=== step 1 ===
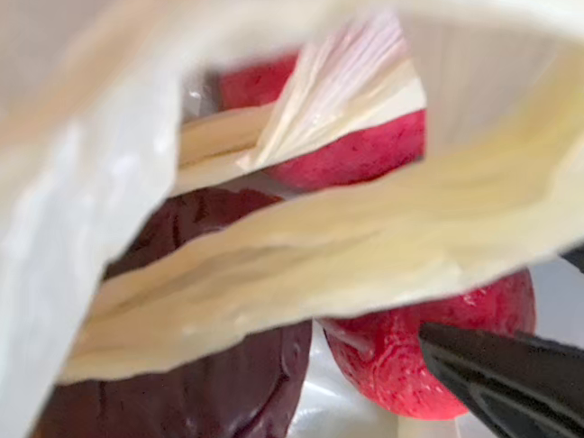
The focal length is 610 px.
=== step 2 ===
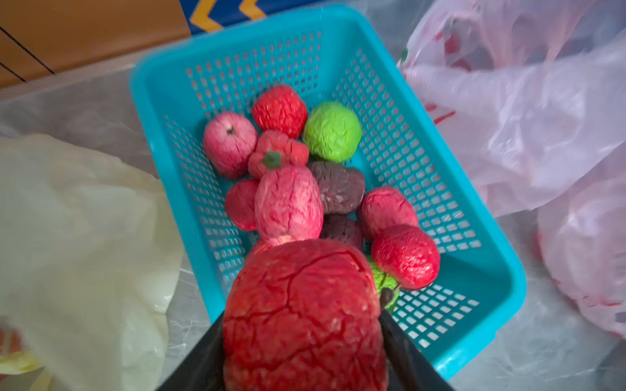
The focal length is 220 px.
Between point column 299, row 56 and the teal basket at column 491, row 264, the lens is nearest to the teal basket at column 491, row 264.
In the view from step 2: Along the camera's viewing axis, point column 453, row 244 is 253 mm out.
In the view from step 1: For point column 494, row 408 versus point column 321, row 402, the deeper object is point column 321, row 402.
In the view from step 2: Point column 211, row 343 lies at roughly 72 mm from the camera.
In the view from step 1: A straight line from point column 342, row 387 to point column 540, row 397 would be 88 mm long.
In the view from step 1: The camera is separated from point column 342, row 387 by 195 mm.
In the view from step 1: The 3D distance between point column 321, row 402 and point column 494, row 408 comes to 73 mm.
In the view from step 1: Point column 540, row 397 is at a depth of 114 mm.
